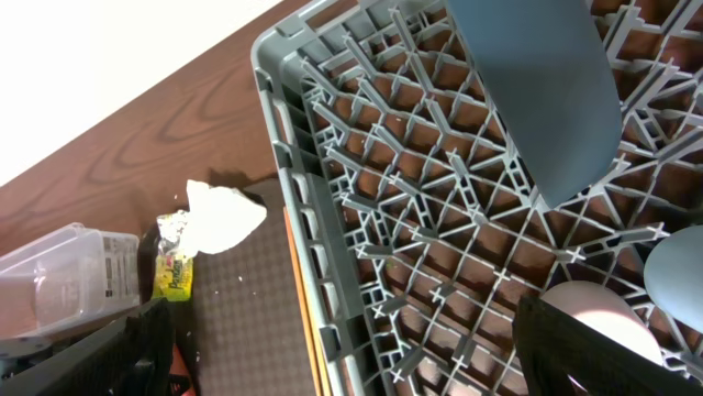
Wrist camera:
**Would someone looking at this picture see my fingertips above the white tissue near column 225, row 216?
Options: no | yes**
no

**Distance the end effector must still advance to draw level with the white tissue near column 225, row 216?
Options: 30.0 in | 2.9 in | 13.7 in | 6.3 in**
13.7 in

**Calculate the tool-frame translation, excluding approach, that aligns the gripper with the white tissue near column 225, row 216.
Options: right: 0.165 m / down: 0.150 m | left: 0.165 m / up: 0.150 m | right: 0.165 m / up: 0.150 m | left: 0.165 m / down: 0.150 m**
left: 0.165 m / down: 0.150 m

